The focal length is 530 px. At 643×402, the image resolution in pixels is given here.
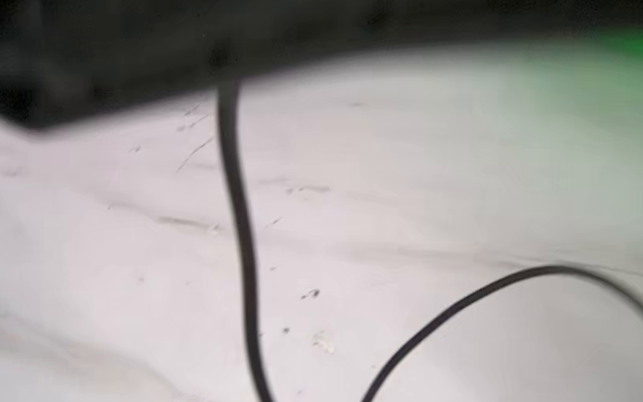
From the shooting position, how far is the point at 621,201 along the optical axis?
0.801ft

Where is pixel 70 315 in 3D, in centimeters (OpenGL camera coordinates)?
(-15.4, -6.6, -32.6)

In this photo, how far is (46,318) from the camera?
33.2cm

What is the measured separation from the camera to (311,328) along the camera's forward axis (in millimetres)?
272

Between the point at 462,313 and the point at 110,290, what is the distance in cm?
20.9

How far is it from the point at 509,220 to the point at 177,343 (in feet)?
0.616

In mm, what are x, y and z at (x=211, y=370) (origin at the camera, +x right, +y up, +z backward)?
(-59, -85, -282)

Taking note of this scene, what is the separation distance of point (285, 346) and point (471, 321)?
95 millimetres

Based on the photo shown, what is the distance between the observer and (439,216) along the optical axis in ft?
0.888

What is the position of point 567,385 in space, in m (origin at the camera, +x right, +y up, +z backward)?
(0.106, -0.074, -0.225)

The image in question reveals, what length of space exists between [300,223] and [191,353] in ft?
0.294

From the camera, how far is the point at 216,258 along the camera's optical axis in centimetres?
30.6

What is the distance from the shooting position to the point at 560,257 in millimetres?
244

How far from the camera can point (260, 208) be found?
309 millimetres

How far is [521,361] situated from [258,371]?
13.0 centimetres

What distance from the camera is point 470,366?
0.240 meters

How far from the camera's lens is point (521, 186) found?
0.262m

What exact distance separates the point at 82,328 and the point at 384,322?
186mm
